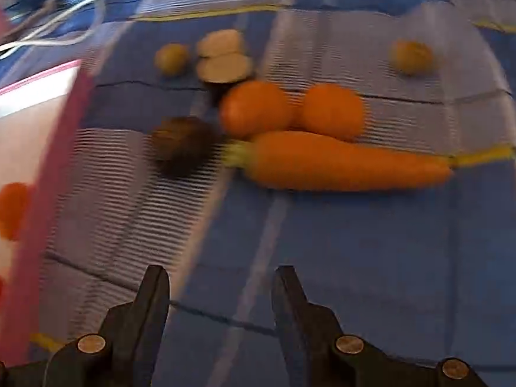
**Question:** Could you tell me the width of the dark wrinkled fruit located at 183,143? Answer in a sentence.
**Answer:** The dark wrinkled fruit located at 183,143 has a width of 39 millimeters.

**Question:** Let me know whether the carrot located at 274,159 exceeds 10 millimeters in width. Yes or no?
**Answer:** Yes

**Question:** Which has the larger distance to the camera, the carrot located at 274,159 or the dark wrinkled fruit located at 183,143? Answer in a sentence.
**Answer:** Measured from the camera, the farther of the carrot located at 274,159 and the dark wrinkled fruit located at 183,143 is the dark wrinkled fruit.

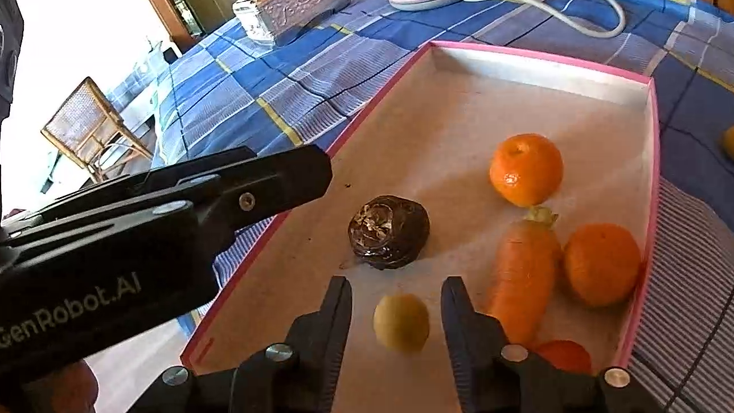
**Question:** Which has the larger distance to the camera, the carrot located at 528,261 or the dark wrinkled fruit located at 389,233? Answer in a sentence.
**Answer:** Measured from the camera, the farther of the carrot located at 528,261 and the dark wrinkled fruit located at 389,233 is the dark wrinkled fruit.

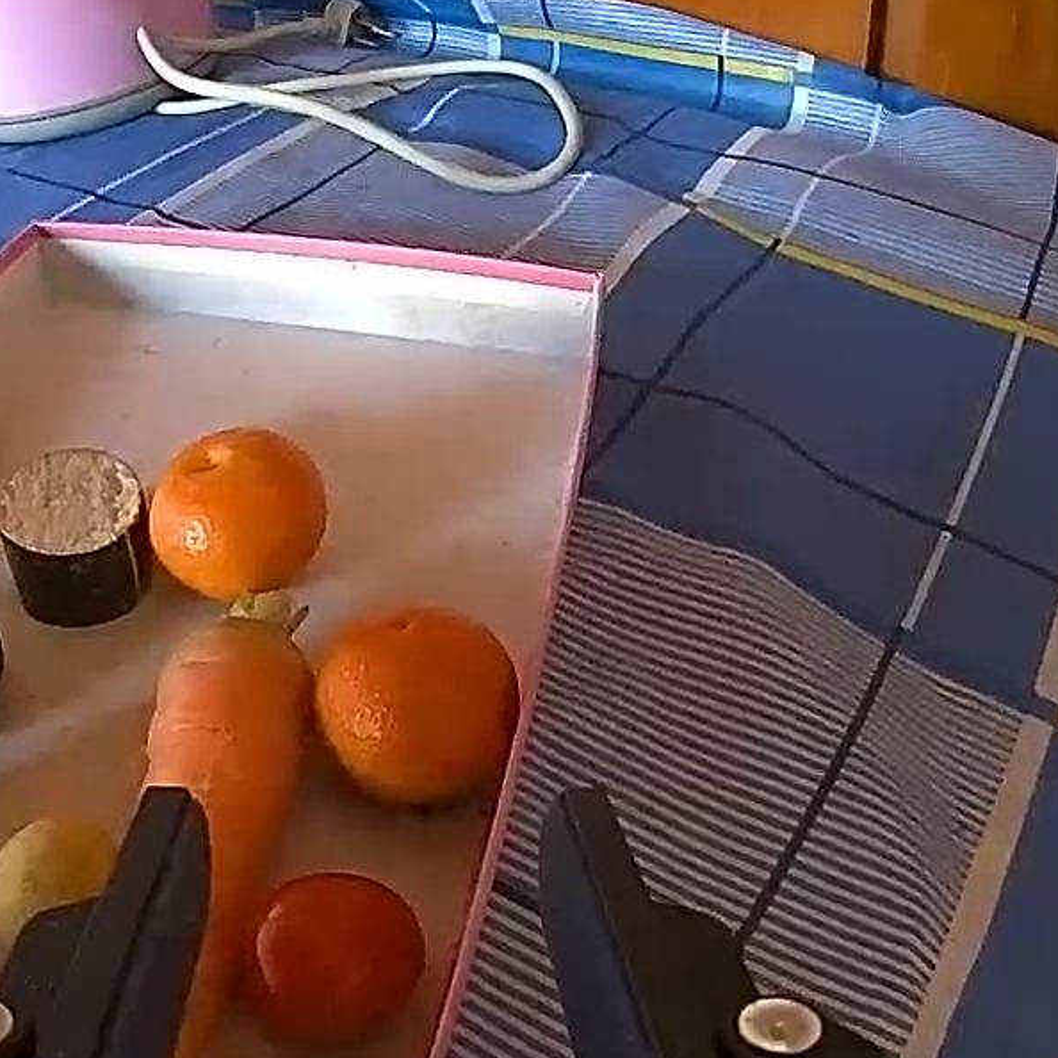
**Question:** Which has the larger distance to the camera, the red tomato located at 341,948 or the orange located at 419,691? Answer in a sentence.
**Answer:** Measured from the camera, the farther of the red tomato located at 341,948 and the orange located at 419,691 is the orange.

